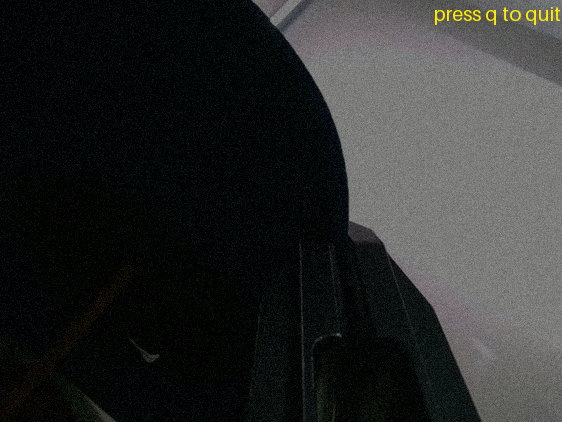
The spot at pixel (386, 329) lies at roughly 61 mm from the camera.
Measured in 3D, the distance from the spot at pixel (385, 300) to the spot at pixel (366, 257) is 11 mm.
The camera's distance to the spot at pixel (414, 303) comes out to 68 mm.
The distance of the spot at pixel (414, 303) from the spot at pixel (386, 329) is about 11 mm.
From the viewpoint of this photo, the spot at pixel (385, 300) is 66 mm away.
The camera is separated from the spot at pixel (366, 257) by 74 mm.
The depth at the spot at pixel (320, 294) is 67 mm.
